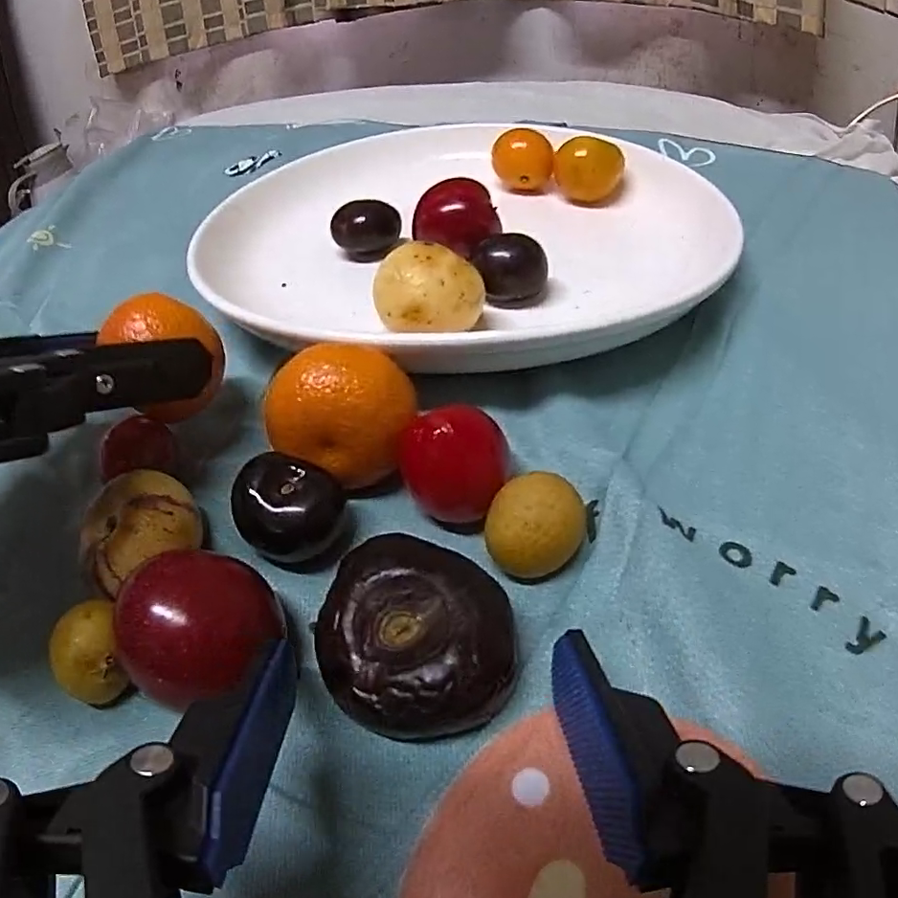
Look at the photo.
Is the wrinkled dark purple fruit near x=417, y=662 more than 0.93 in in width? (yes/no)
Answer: yes
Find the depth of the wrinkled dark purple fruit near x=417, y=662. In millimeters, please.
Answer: 117 mm
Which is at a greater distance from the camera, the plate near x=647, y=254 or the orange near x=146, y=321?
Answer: the plate
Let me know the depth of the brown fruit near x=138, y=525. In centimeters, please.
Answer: 14.8 cm
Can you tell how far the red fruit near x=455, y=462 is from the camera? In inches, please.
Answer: 6.0 in
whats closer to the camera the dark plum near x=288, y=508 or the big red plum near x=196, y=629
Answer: the big red plum
